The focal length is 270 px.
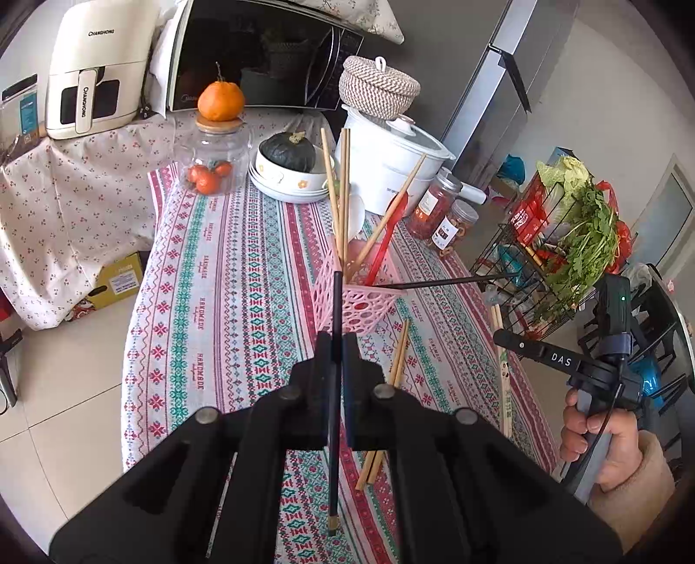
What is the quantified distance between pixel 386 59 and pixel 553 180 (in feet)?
1.987

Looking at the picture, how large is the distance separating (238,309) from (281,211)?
0.210 m

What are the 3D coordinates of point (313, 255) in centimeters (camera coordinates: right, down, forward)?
(-3.4, -2.6, 40.6)

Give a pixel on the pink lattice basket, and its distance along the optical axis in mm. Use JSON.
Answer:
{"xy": [365, 304], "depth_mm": 278}

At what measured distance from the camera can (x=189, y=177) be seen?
39.1 cm

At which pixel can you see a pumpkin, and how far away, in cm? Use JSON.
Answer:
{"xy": [288, 152], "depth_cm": 41.3}

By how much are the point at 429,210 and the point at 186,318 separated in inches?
18.00

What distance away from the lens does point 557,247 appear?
0.432m

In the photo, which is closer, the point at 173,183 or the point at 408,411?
the point at 408,411

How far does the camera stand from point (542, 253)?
1.552 ft

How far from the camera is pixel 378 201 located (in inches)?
19.84

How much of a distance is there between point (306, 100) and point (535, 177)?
58.2 cm

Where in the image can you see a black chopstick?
[333, 434]

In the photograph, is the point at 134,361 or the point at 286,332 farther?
the point at 286,332

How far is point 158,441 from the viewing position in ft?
0.555

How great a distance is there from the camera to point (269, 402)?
71 mm

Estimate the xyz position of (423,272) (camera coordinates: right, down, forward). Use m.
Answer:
(0.161, 0.000, 0.472)

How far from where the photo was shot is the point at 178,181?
0.417 meters

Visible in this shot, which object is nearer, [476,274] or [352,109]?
[352,109]

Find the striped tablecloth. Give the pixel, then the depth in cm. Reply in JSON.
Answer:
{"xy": [226, 304], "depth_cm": 29.9}

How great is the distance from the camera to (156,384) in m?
0.205
